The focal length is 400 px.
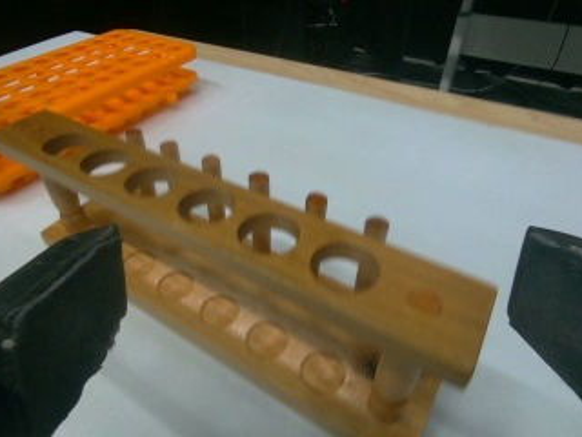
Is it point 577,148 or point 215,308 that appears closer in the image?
point 215,308

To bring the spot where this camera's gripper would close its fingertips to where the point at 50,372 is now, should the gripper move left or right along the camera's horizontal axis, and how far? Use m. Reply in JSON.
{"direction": "left", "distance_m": 0.043}

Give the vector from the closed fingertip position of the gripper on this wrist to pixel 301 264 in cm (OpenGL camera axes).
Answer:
(-0.1, -0.9, -2.0)

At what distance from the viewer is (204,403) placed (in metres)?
0.181

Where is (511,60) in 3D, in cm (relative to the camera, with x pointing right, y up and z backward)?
(82.4, 58.9, -149.9)

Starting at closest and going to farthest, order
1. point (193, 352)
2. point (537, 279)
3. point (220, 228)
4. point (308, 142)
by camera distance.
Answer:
point (537, 279)
point (220, 228)
point (193, 352)
point (308, 142)

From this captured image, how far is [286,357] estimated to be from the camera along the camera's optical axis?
0.181 metres

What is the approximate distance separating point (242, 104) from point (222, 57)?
19.2 centimetres

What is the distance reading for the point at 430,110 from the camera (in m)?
0.441

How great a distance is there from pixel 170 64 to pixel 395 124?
0.733 ft

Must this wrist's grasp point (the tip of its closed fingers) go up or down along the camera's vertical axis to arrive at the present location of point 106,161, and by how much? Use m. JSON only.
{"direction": "up", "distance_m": 0.034}

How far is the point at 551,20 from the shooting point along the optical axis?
1.602 metres

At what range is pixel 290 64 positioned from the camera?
0.537m

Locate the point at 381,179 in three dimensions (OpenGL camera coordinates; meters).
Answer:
(0.070, 0.031, -0.311)

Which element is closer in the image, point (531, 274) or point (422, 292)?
point (531, 274)

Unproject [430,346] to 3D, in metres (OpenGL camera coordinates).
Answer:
(0.038, -0.035, -0.111)

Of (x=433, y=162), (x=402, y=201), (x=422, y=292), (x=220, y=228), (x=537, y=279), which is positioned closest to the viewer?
(x=537, y=279)

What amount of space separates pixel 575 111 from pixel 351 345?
197.6 cm

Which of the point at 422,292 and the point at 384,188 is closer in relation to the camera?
the point at 422,292

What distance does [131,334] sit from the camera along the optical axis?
20.7cm

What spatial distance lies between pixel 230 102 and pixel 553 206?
0.301 meters

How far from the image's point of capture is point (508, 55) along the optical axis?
1490mm

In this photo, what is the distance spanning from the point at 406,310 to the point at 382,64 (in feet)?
6.116

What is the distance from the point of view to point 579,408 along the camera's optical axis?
18.2cm

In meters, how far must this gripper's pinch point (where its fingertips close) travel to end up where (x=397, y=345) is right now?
0.039

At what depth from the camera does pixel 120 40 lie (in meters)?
0.418

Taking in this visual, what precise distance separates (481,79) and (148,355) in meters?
2.118
